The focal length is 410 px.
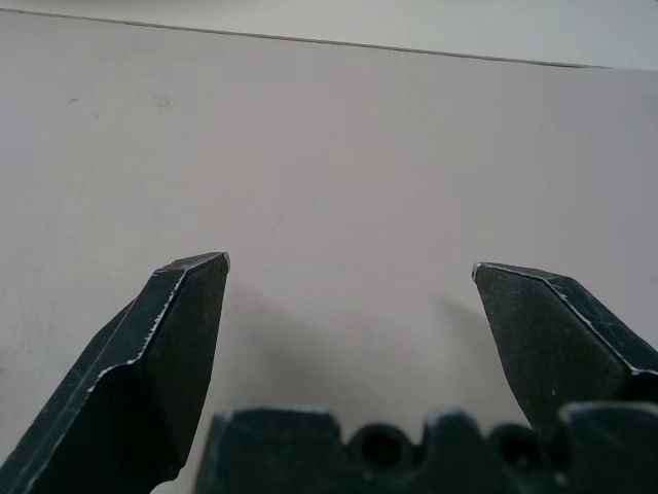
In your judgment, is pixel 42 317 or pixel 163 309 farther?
pixel 42 317

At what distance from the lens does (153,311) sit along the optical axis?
0.065 m

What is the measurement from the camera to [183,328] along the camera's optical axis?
0.069 metres

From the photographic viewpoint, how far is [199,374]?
0.249ft

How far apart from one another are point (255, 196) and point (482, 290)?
84 millimetres

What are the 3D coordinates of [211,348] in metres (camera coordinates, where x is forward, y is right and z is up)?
(0.084, -0.023, -0.021)

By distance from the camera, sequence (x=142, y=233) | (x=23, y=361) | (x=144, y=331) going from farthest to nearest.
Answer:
(x=142, y=233) → (x=23, y=361) → (x=144, y=331)

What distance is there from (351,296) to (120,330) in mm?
71

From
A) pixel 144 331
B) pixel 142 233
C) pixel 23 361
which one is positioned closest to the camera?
pixel 144 331

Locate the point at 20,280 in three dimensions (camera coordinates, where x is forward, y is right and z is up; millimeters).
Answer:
(118, -89, -10)

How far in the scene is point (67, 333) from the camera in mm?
109

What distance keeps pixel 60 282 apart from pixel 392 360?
0.323ft

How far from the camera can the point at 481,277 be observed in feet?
0.316

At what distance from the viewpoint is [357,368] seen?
10.6 cm

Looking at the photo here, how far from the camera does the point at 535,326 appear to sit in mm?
76

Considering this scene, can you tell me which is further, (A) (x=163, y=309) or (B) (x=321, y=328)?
(B) (x=321, y=328)

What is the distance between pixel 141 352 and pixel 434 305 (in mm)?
85

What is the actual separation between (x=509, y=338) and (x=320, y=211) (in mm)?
77

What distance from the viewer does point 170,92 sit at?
0.182 meters

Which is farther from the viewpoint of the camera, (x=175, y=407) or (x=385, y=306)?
(x=385, y=306)

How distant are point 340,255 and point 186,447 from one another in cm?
7.5

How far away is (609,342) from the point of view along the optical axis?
0.200ft

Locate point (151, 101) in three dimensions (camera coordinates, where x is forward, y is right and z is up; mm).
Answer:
(177, -75, 64)
